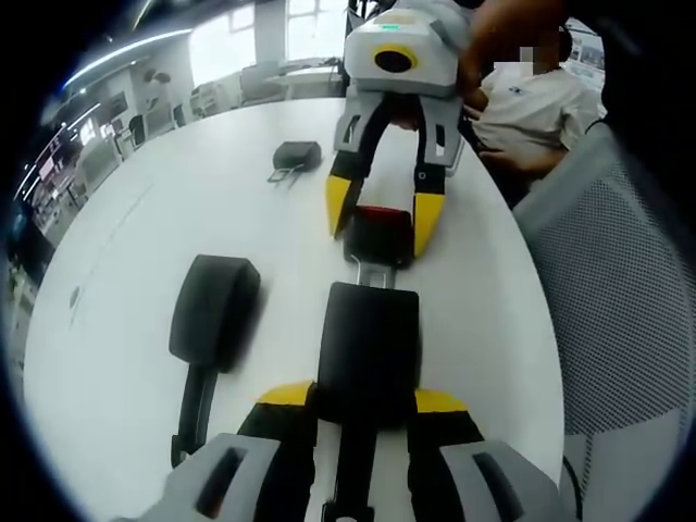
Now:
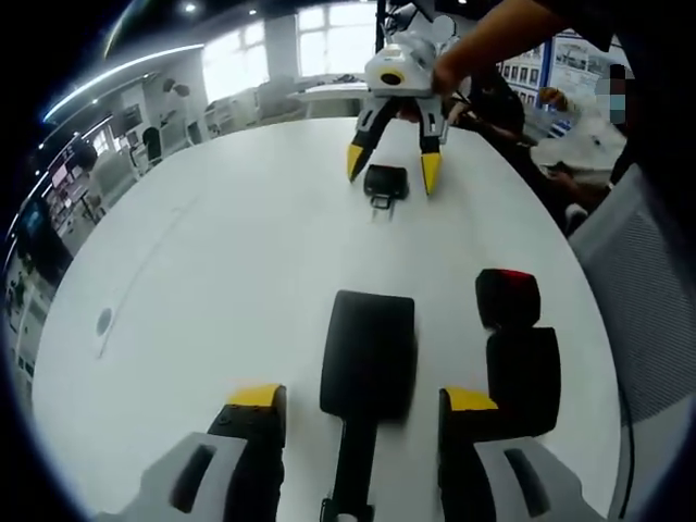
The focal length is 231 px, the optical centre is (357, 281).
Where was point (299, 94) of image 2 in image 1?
[280, 77]
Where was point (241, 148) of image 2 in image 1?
[200, 134]
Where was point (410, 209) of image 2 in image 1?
[312, 178]
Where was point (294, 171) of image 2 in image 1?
[229, 153]
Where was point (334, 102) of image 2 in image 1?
[315, 85]
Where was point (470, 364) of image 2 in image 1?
[315, 327]
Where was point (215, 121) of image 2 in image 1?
[200, 105]
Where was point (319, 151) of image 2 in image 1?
[259, 133]
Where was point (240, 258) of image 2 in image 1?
[164, 232]
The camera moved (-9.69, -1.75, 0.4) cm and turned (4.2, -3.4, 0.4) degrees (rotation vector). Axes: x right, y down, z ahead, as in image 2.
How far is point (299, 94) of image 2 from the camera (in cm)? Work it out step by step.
In image 1: (280, 77)
Lens distortion: too large to triangulate
Depth ≈ 164.0 cm
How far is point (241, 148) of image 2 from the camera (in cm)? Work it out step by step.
In image 1: (200, 134)
Lens distortion: too large to triangulate
Depth ≈ 44.0 cm
